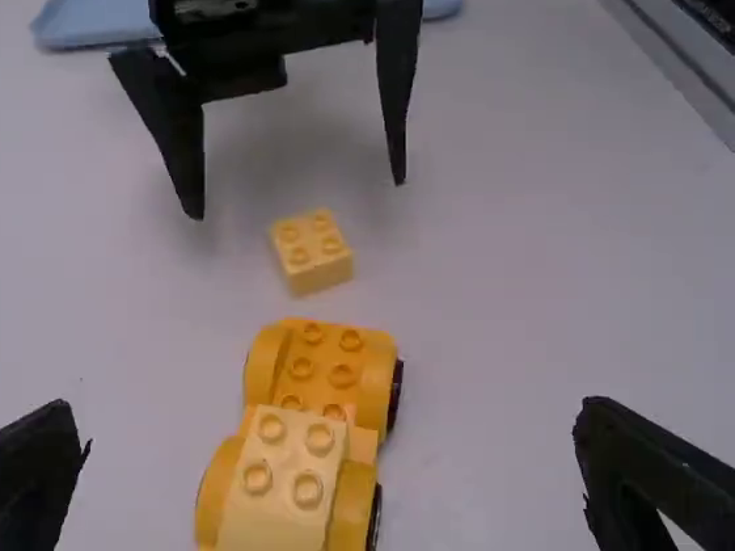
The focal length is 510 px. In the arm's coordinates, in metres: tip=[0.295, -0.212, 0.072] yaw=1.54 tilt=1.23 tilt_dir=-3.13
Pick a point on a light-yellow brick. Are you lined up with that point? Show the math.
Light-yellow brick: at (278, 479)
Where the gripper would land if it went straight down: (364, 541)
Error right in the image ~ -0.024 m
Error up in the image ~ 0.015 m
Image right, in the arm's axes = (cos(yaw), sin(yaw)) = (cos(1.54), sin(1.54)) = (0.031, 1.000)
Image up, in the arm's axes = (-sin(yaw), cos(yaw)) = (-1.000, 0.031)
Move = error right * image right + error up * image up = -0.024 * (0.031, 1.000) + 0.015 * (-1.000, 0.031) = (-0.016, -0.024) m
New position = tip + move = (0.295, -0.212) + (-0.016, -0.024) = (0.279, -0.236) m
Length of the move = sqrt((-0.016)**2 + (-0.024)**2) = 0.029 m
Lined up (within 0.02 m)? 0.029 >= 0.02, so no
